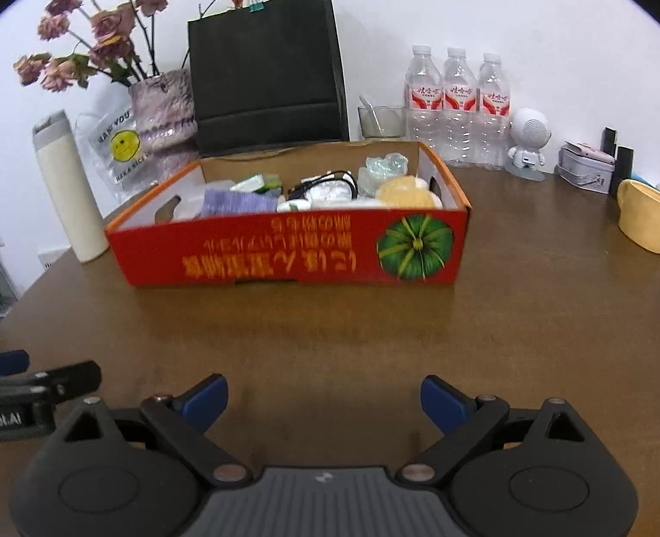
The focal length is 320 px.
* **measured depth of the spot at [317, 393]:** 18 centimeters
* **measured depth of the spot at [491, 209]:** 38 centimeters
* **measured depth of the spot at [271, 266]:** 26 centimeters
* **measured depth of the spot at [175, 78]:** 46 centimeters
